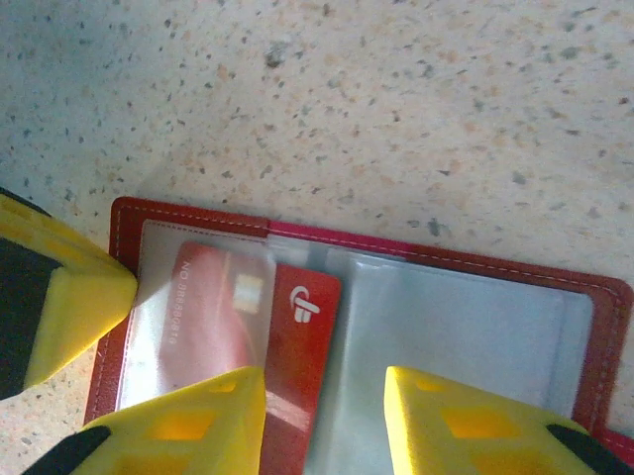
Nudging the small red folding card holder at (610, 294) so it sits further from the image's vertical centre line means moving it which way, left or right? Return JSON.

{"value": "right"}

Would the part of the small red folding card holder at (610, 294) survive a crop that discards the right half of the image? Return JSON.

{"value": "no"}

